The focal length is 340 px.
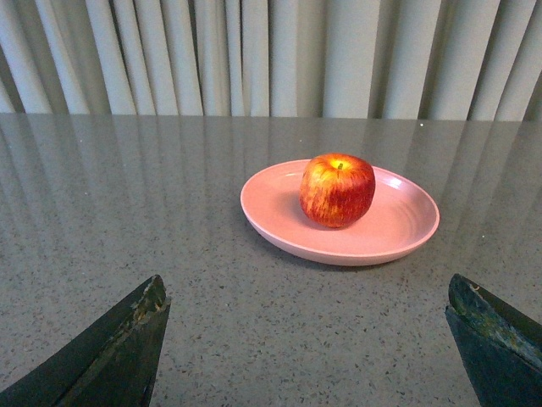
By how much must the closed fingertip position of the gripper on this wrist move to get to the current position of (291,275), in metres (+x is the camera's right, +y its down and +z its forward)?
(0.008, 0.033, 0.175)

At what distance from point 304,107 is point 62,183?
1.602 ft

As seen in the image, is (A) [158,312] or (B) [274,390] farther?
(B) [274,390]

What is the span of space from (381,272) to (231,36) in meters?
0.537

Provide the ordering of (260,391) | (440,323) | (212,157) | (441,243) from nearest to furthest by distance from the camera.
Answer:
(260,391) < (440,323) < (441,243) < (212,157)

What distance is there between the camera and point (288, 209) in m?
0.362

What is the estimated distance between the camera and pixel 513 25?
616 millimetres

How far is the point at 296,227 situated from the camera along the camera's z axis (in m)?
0.333

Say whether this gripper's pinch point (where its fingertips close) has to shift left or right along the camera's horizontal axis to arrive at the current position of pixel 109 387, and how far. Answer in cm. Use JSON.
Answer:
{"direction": "left", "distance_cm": 4.3}

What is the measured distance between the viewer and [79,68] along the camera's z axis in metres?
0.678

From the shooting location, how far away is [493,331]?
0.262 feet

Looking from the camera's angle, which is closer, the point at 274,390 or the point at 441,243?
the point at 274,390

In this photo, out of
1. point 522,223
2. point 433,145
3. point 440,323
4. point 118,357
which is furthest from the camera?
point 433,145

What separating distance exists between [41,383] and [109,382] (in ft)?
0.042

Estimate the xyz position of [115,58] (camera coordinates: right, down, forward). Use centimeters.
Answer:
(-30.2, -29.0, 65.2)

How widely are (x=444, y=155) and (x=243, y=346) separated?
1.561 feet

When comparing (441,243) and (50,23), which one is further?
(50,23)

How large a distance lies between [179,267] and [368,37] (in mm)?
574

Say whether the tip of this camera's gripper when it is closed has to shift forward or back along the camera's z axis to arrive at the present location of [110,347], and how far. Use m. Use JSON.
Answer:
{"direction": "back", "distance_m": 0.032}

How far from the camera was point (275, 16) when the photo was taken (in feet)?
2.019

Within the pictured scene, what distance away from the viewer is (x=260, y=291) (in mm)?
261

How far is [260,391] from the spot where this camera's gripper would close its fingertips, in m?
0.121

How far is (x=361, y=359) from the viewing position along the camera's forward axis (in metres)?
0.209

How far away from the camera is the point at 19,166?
47.8 centimetres

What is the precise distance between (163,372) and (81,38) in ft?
2.275

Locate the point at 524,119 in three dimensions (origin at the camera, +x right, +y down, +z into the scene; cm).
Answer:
(55.7, -19.6, 73.4)

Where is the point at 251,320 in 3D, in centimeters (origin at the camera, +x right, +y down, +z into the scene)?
(-1.4, 7.8, 23.4)
